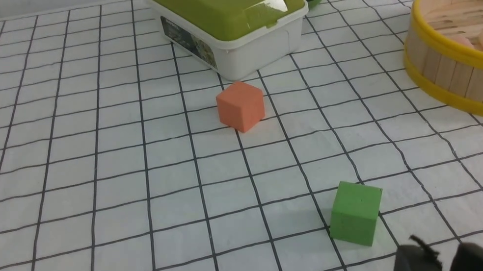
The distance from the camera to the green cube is 34.8 cm.
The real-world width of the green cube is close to 3.4 cm.
